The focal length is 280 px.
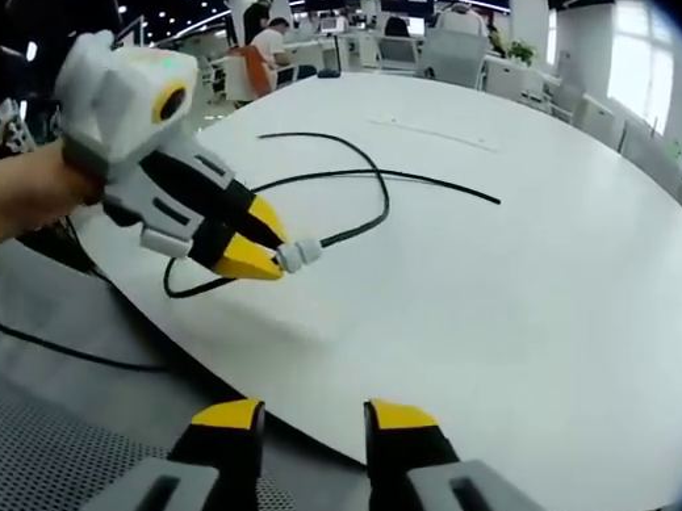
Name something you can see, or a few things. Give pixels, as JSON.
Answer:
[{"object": "mesh chair seat", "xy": [17, 423]}]

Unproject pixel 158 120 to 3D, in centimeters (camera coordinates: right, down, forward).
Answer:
(-9.0, -7.3, 10.7)

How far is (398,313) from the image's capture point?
0.828 feet

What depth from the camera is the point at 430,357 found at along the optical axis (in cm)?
22.1

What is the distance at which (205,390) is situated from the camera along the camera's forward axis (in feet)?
0.693

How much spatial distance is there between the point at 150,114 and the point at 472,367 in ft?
0.945

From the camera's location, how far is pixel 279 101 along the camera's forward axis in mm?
760

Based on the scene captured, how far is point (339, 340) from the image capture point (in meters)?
0.237

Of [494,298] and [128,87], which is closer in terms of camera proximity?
[128,87]

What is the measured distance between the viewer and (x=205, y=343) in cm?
23.8

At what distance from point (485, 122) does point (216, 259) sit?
721 millimetres

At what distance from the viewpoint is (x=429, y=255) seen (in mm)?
299

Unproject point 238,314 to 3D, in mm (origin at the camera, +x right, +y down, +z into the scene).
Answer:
(-102, 58, 260)

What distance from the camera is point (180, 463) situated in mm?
52

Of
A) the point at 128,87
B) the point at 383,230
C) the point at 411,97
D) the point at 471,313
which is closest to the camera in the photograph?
the point at 128,87

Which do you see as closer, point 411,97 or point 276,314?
point 276,314

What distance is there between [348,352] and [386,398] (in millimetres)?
52

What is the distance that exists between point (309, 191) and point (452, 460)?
376 millimetres
